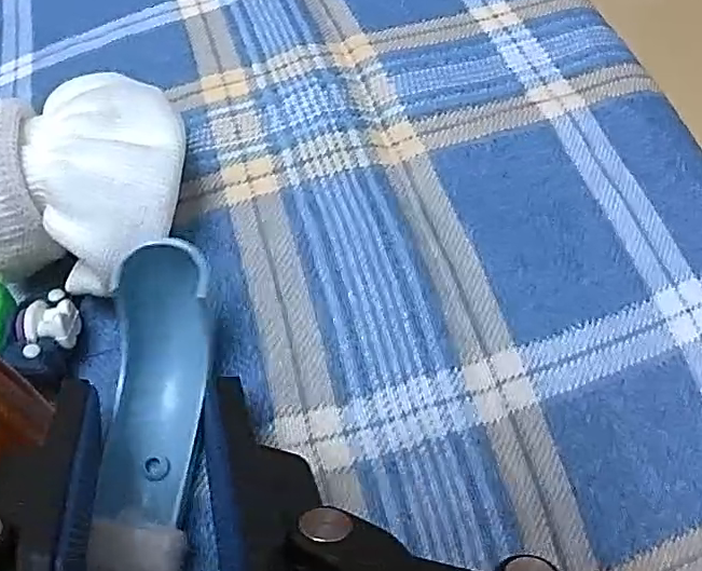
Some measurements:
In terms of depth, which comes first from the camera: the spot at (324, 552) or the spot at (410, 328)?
The spot at (324, 552).

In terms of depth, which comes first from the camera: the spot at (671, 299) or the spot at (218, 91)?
The spot at (671, 299).

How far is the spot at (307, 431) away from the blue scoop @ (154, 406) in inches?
1.2 inches.

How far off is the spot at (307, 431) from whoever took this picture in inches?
5.0 inches.

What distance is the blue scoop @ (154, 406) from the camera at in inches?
4.8 inches.

